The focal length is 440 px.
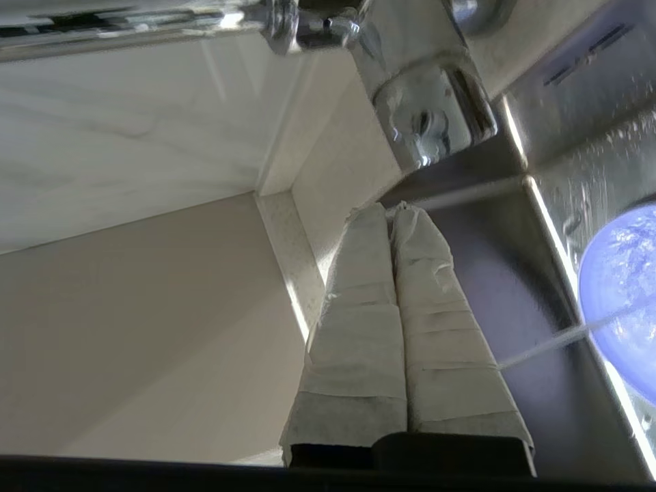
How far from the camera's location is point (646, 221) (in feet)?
1.219

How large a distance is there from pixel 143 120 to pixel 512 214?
388 mm

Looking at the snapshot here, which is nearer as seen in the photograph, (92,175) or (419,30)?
(419,30)

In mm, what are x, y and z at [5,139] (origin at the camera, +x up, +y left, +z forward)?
(74, 222, 311)

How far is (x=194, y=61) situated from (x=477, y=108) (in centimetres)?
20.6

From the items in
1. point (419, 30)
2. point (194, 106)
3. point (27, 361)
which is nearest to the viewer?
point (419, 30)

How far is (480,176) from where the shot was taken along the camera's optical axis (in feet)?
1.570

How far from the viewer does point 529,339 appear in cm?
47.5

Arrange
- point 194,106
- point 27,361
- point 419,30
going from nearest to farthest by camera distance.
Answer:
point 419,30 → point 194,106 → point 27,361

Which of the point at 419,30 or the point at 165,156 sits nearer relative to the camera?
the point at 419,30

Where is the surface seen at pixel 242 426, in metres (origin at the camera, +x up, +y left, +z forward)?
(-0.219, 0.104, 0.538)

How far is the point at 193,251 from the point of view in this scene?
0.569m

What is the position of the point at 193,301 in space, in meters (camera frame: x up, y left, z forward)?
(-0.068, 0.168, 0.556)

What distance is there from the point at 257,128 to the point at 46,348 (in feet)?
1.131

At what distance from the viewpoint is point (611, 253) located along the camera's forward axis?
410mm

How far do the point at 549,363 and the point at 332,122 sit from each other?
34.7 centimetres

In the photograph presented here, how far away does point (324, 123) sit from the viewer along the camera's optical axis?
42.8cm

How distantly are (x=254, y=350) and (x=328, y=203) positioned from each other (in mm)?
217

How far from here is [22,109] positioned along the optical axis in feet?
0.944

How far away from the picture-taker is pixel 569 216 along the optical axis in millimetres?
459

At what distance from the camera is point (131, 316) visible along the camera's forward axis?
1.748 feet

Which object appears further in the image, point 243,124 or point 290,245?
point 290,245

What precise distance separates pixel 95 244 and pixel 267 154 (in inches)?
9.30
